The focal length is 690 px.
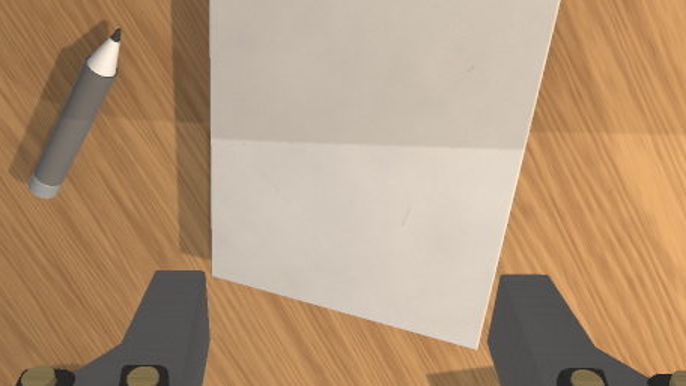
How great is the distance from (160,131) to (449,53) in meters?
0.18

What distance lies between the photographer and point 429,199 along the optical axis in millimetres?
341

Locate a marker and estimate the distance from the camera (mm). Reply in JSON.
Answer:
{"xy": [75, 117], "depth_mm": 391}

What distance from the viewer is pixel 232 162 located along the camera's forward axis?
36.7 centimetres

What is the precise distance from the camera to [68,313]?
49.8 centimetres

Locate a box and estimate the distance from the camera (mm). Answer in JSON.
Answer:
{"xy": [375, 108], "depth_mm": 328}

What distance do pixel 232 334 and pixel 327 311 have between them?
7.5cm

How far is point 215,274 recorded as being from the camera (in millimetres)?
407

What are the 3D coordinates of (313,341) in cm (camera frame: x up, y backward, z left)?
(-9.4, -43.6, 1.9)

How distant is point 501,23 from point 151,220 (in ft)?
0.82

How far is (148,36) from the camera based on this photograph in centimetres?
37.3

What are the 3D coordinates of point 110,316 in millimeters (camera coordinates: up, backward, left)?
(-88, -485, 166)

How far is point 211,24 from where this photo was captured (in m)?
0.34

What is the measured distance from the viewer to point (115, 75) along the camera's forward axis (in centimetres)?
38.2

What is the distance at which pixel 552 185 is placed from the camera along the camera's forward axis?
341 mm
